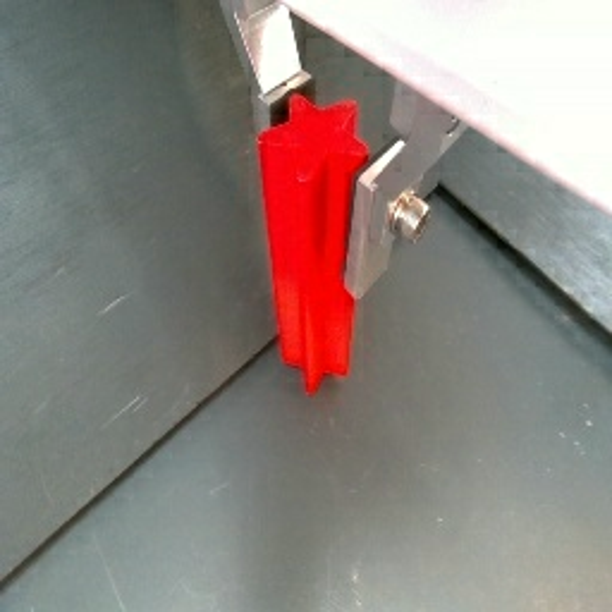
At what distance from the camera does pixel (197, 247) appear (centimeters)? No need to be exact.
17 centimeters.
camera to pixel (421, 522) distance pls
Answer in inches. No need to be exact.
7 inches.
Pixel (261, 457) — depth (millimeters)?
179 millimeters.
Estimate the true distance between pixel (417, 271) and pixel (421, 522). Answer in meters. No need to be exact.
0.11 meters.
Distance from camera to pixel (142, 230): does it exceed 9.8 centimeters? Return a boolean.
True
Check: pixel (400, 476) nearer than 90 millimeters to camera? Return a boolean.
False
